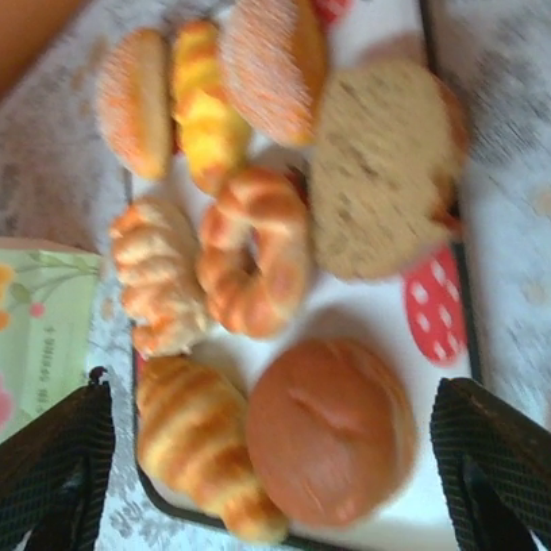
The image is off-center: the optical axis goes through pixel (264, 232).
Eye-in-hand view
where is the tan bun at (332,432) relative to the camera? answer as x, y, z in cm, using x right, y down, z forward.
(3.2, 9.4, 24.6)

